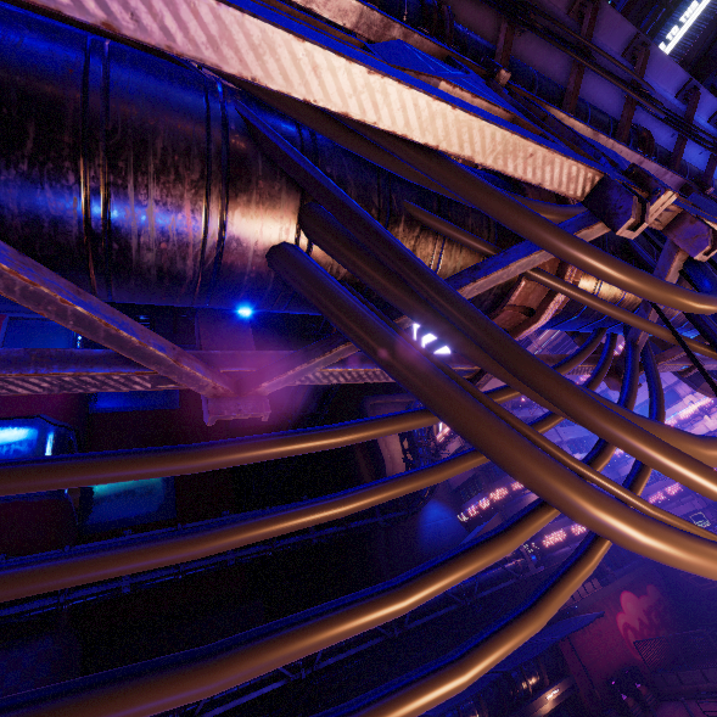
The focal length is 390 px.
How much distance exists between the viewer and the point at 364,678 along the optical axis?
19440 mm

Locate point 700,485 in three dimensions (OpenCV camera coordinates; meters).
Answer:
(1.38, 0.51, 1.53)

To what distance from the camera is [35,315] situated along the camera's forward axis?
29.5 meters

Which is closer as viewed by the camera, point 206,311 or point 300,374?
point 300,374

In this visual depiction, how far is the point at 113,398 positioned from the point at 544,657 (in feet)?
127

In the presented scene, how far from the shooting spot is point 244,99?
2.11 metres

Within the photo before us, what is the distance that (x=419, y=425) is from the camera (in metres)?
2.42

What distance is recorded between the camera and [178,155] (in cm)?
185

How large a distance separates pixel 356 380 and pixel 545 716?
29.3 meters

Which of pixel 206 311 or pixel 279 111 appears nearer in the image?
pixel 279 111

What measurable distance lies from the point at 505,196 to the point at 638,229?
3.47 ft

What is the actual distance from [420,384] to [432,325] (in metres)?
0.33

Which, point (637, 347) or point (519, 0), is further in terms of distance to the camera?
point (519, 0)

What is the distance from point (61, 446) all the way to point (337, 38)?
99.6 feet

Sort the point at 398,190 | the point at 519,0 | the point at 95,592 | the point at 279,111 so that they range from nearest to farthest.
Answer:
the point at 279,111
the point at 398,190
the point at 519,0
the point at 95,592

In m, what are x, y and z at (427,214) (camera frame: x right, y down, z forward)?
(0.46, -0.94, 2.52)

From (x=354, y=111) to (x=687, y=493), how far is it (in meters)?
44.8

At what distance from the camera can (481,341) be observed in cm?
160

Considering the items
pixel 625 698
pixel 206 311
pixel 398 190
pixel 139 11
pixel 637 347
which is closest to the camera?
pixel 139 11

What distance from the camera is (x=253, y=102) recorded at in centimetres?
213

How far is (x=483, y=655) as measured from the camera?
1648mm

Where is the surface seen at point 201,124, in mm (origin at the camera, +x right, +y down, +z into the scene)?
(-759, -1135, 1910)

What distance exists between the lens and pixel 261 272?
228cm
